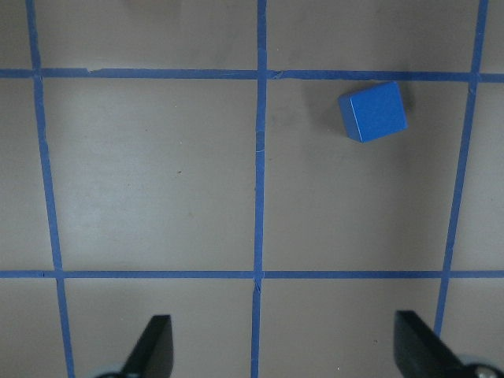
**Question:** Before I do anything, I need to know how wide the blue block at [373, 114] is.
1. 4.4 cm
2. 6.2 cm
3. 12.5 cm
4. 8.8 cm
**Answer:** 2

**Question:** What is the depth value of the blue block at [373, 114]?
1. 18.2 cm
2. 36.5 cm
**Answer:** 2

